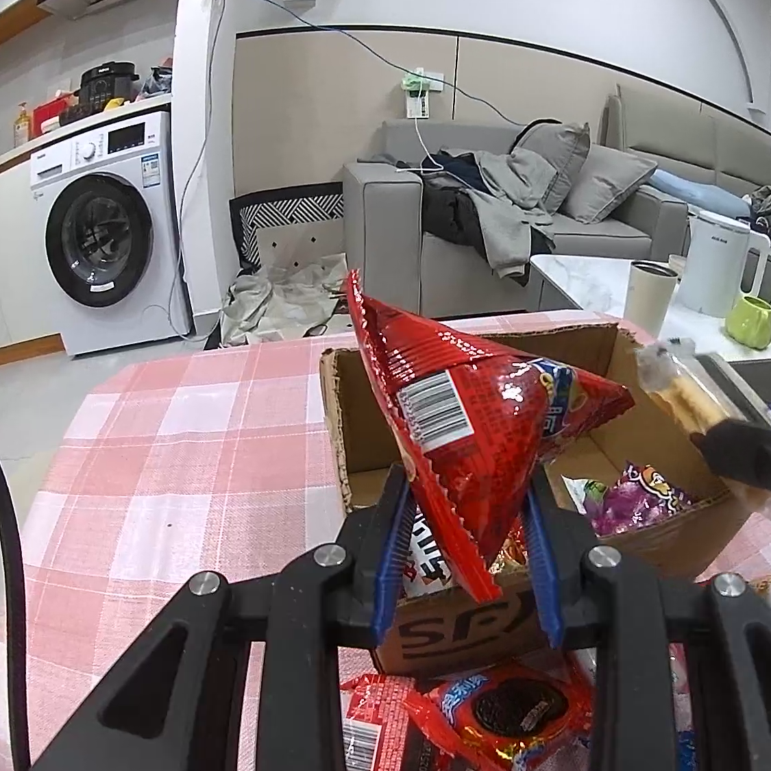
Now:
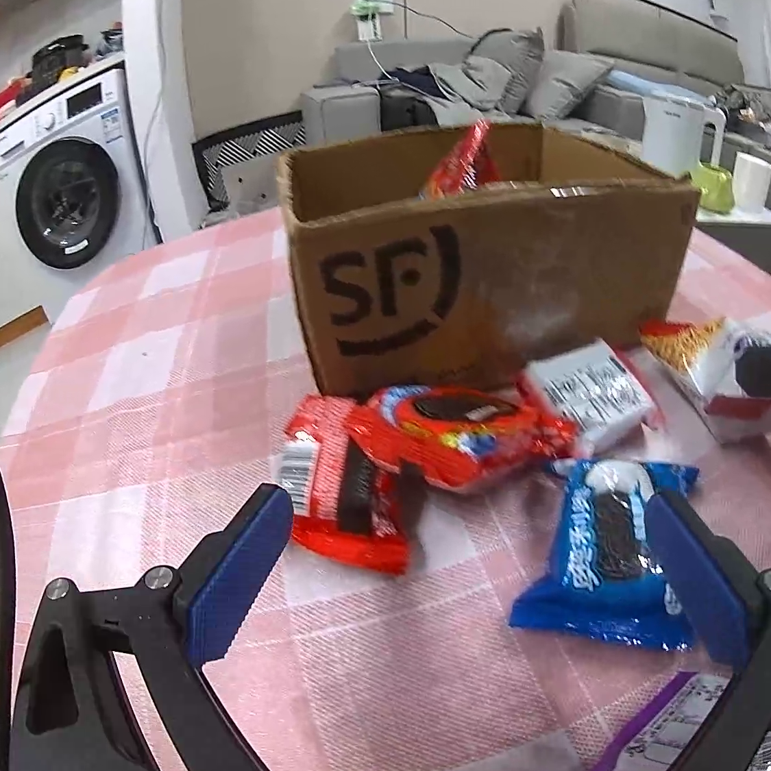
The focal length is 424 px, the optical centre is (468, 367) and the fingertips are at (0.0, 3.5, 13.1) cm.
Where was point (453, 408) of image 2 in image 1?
[509, 714]
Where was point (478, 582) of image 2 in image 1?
out of view
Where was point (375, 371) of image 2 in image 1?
[436, 662]
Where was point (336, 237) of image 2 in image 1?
[421, 610]
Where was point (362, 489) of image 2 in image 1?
[421, 768]
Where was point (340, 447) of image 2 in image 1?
[401, 731]
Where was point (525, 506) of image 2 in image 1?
[558, 765]
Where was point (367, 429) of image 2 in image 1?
[426, 714]
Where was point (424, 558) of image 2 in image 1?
out of view
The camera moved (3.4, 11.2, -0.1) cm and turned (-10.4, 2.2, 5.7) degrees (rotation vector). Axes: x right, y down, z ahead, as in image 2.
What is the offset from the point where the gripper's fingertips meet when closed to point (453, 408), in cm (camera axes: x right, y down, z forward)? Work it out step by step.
In image 1: (509, 714)
Lens distortion: too large to triangulate
Estimated depth: about 17.5 cm
Right of the camera = (x - centre x) * depth / focal length = (453 - 468) * 17.5 / 424 = -0.6 cm
Down from the camera = (y - centre y) * depth / focal length = (408 - 367) * 17.5 / 424 = 1.7 cm
Offset = (right, down, depth) - fingertips = (-0.6, 1.7, 17.5) - (0.0, 3.5, 13.1) = (-0.6, -1.8, 4.4) cm
Between the fingers? no
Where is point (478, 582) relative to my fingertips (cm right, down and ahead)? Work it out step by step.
In image 1: out of view, so can't triangulate
Estimated depth: about 14.5 cm
Right of the camera: about 0.4 cm
Down from the camera: about 8.1 cm
Offset = (right, down, depth) - fingertips = (0.4, 8.1, 14.5) - (0.0, 3.5, 13.1) = (0.4, 4.6, 1.4) cm
Between the fingers? no
